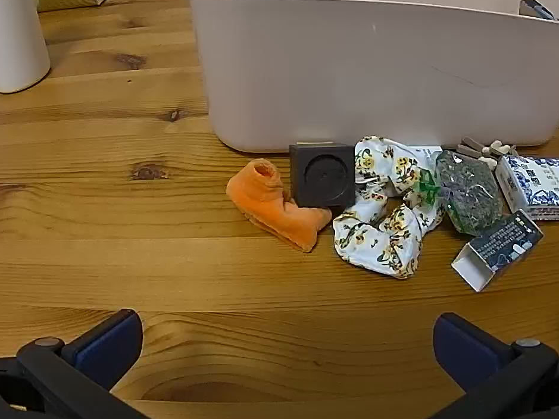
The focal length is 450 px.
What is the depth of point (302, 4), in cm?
20.2
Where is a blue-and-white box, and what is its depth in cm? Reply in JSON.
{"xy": [547, 187], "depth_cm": 25.6}
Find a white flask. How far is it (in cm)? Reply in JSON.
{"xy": [3, 15], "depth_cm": 29.7}
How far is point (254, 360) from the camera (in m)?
0.202
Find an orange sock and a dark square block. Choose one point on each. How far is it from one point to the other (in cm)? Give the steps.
Orange sock: at (277, 205), depth ≈ 22.8 cm
Dark square block: at (324, 175), depth ≈ 24.0 cm
Offset across the image ≈ 3.0 cm
Depth offset = 24.0 − 22.8 = 1.2 cm
Total distance = √(offset across the image² + depth offset²) = √(3.0² + 1.2²) = 3.2 cm
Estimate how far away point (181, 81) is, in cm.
35.8
